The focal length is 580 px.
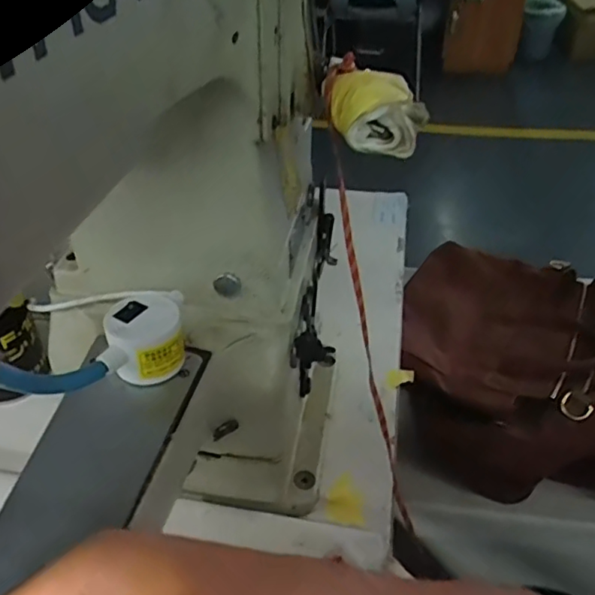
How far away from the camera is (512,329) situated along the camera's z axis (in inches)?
29.77

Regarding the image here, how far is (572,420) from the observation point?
59.0cm

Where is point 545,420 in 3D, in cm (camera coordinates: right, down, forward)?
(25.4, 12.6, 59.6)

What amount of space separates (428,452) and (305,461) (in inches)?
11.24

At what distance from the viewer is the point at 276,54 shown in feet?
0.87

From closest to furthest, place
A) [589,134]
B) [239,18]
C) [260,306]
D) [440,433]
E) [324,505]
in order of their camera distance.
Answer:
[239,18], [260,306], [324,505], [440,433], [589,134]

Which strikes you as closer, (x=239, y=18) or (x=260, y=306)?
(x=239, y=18)

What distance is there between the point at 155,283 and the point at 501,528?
52.0cm

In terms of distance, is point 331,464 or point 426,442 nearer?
point 331,464

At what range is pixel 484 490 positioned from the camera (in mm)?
651

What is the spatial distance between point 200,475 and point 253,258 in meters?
0.17

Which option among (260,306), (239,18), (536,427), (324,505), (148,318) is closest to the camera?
(239,18)

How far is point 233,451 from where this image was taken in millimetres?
372

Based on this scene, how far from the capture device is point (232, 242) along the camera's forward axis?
307 mm

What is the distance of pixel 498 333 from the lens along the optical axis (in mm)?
757

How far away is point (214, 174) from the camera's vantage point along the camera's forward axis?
0.29 meters

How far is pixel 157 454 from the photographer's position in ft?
0.86

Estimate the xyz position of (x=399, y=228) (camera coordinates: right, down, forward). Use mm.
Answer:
(123, -83, 701)

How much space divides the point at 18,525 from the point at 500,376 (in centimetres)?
56.6

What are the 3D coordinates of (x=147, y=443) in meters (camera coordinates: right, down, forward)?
(-0.068, 0.066, 0.263)

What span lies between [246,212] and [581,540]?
1.877 feet

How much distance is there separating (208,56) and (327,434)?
30.9 centimetres

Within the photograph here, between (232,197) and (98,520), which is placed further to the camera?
(232,197)
